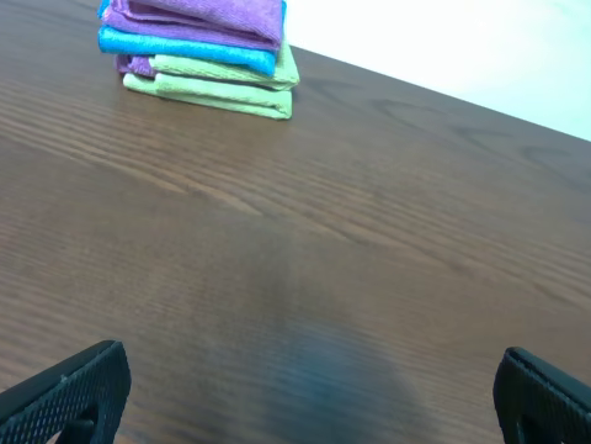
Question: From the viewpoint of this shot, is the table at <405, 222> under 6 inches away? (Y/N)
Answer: N.

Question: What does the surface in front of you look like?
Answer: It is a dark brown surface with a wood grain pattern.

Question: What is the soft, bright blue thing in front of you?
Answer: A folded cloth

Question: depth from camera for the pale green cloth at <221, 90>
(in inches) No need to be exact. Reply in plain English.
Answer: The depth at the pale green cloth at <221, 90> is 16 inches.

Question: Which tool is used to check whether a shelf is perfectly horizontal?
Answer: A spirit level

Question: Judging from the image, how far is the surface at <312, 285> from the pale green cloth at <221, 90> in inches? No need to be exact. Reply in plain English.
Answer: The distance separating the surface at <312, 285> and the pale green cloth at <221, 90> is roughly 9 inches.

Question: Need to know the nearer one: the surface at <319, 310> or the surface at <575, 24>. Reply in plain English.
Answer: Between the surface at <319, 310> and the surface at <575, 24>, the one that comes first in depth is the surface at <319, 310>.

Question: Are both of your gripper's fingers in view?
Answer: Yes, both are visible

